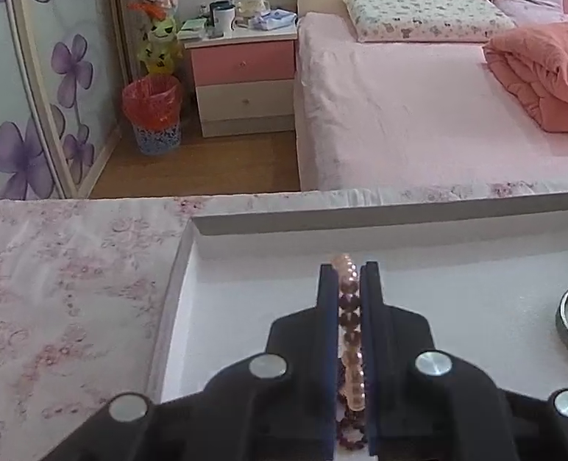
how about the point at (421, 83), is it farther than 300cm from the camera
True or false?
false

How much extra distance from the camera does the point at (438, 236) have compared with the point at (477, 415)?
approx. 22.3cm

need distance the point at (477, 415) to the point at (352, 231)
approx. 22.7cm

